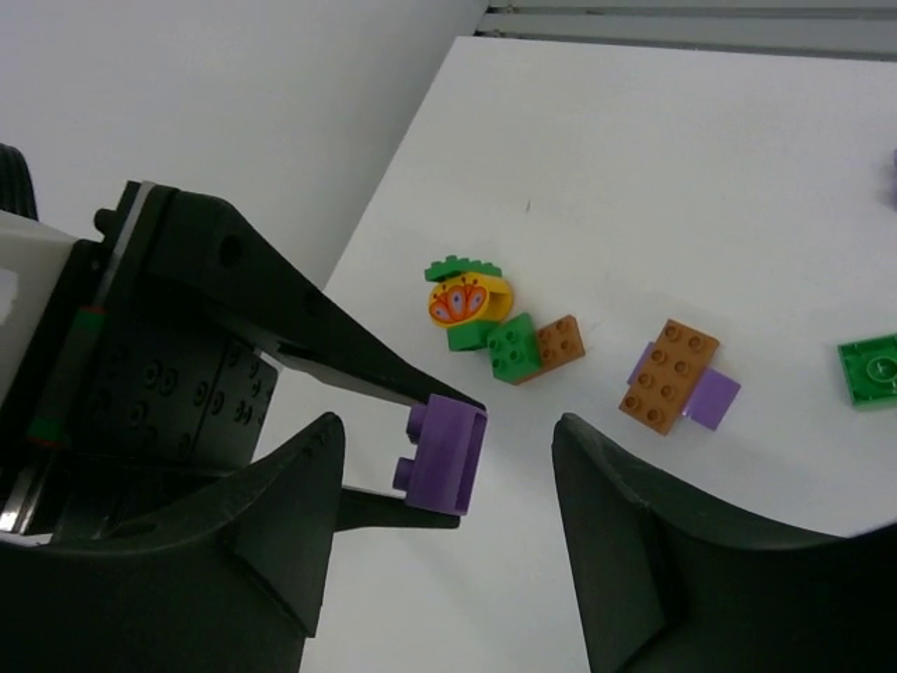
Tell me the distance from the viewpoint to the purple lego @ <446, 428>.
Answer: 15.9 cm
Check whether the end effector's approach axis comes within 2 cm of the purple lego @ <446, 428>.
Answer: Yep
